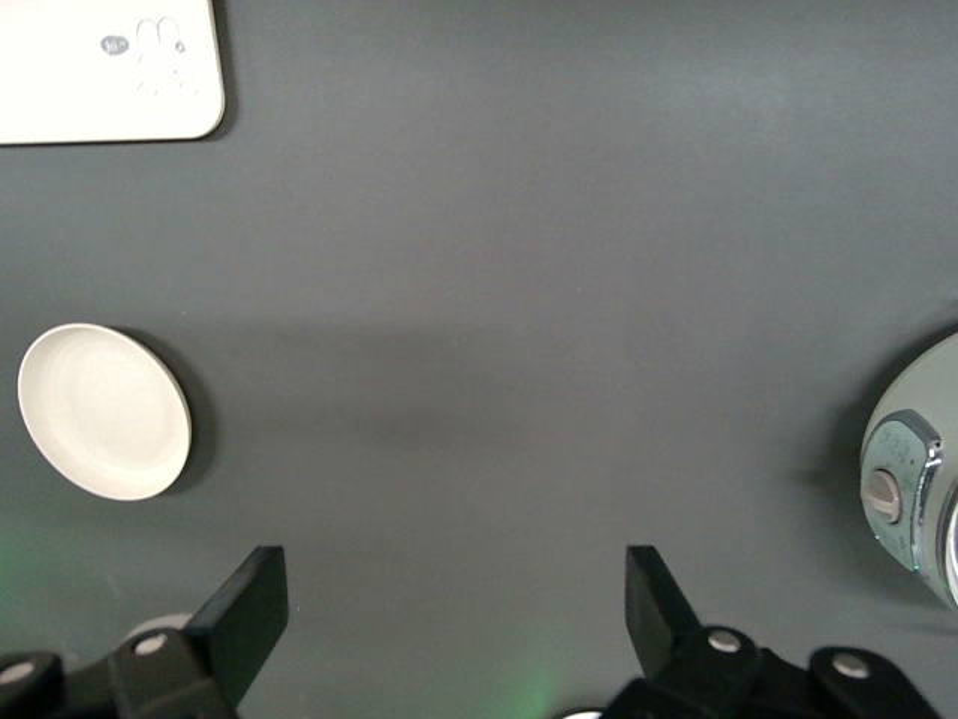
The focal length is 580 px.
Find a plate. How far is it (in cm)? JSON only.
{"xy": [102, 409], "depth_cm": 62.7}
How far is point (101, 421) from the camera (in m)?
0.632
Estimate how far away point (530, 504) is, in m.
0.580
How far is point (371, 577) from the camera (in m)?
0.641
